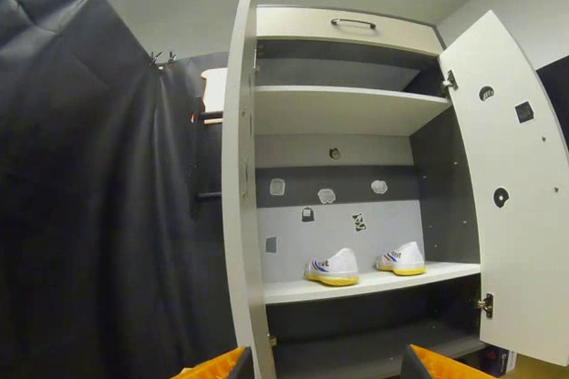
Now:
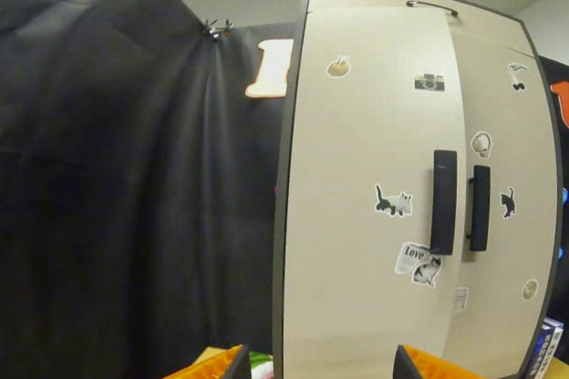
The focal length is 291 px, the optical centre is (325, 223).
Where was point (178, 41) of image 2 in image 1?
[128, 72]
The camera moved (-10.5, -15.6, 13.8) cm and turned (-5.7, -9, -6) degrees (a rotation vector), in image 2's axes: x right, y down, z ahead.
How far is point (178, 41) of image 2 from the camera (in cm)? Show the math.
Match in image 1: (128, 72)
Lens distortion: too large to triangulate
Depth by eye ≈ 54.6 cm
